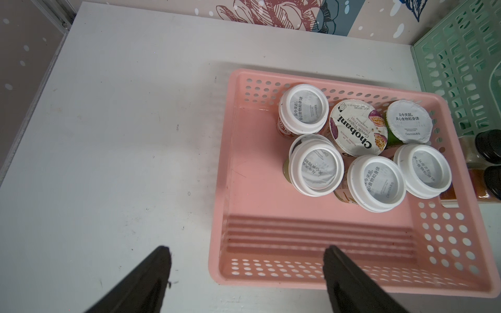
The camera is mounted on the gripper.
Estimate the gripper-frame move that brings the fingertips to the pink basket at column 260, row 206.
Right: 2.0 centimetres; down: 11.1 centimetres; forward: 15.3 centimetres
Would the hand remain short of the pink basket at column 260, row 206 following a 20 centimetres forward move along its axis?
No
